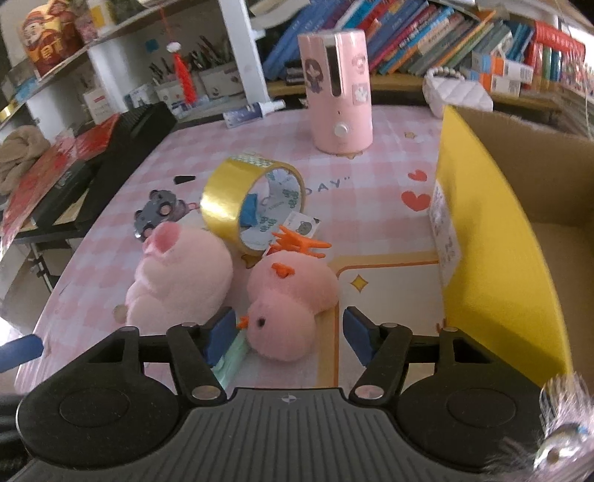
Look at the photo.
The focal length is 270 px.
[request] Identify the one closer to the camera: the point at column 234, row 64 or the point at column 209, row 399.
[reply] point at column 209, row 399
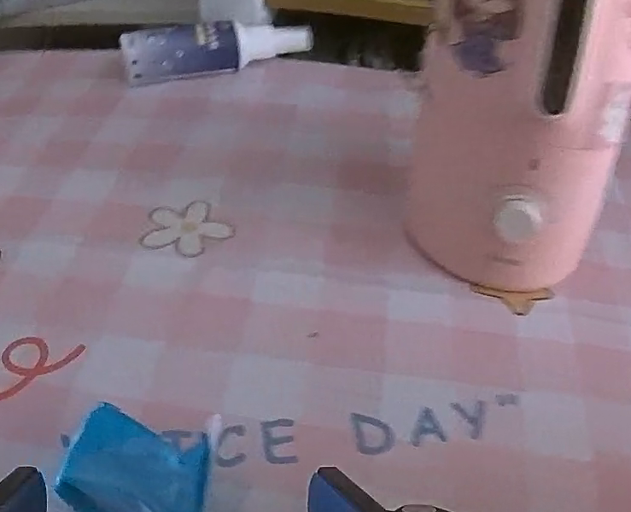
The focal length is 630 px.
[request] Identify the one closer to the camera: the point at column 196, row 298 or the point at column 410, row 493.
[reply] point at column 410, row 493
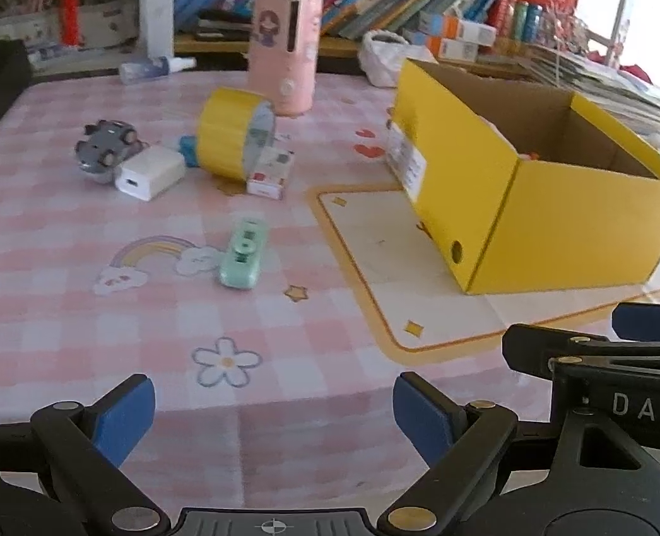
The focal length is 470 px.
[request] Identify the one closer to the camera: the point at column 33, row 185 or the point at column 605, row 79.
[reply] point at column 33, row 185
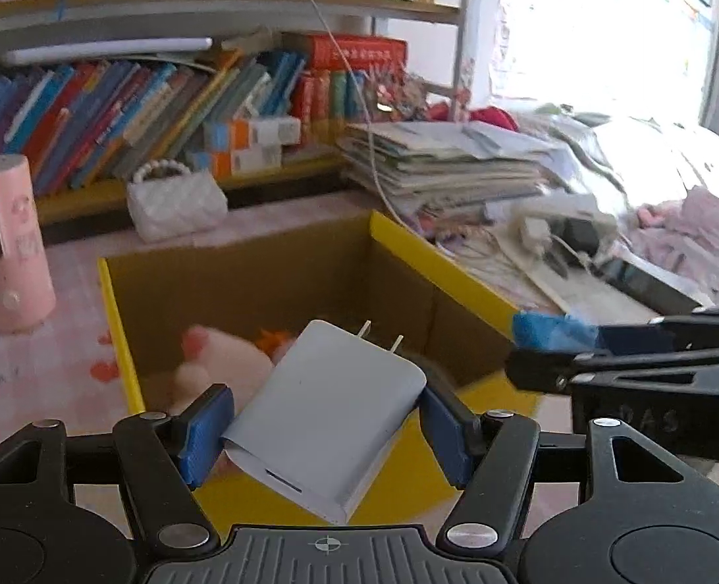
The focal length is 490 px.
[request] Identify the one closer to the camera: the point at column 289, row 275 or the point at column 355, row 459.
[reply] point at column 355, row 459
